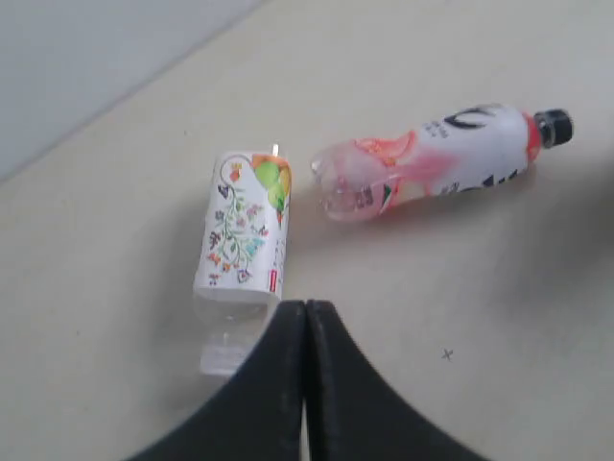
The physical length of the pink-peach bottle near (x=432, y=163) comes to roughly 20.6 cm.
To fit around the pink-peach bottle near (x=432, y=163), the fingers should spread 5.8 cm.
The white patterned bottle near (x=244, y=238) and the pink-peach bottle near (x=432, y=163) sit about 15.1 cm from each other.
